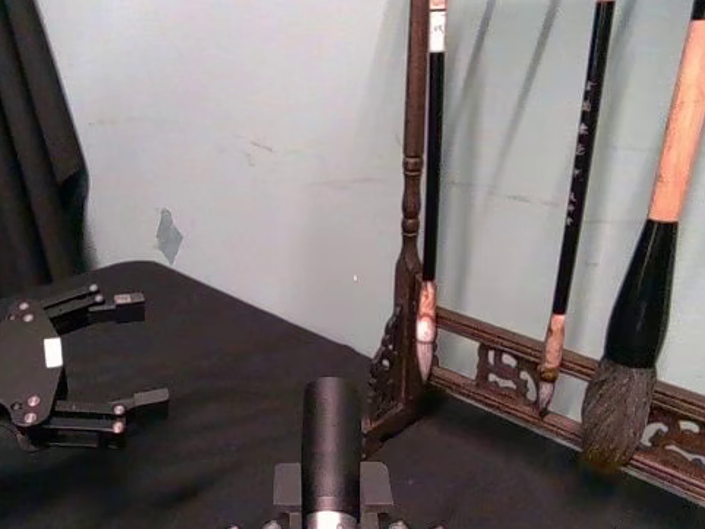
The image puts the spot at <9, 390> at a depth of 0.264 m.
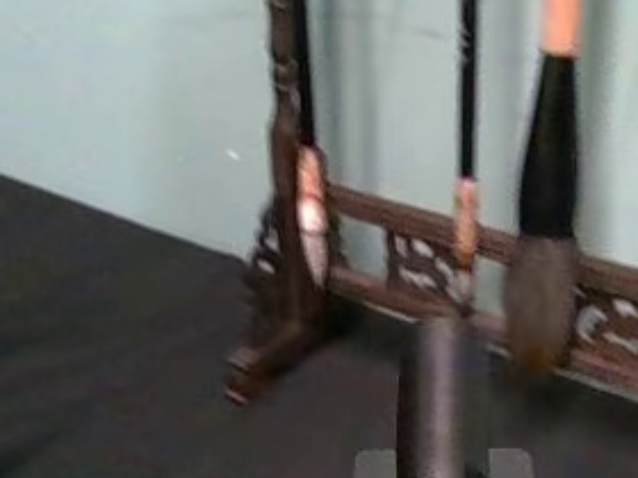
The image puts the spot at <108, 274> at a depth of 0.600 m.
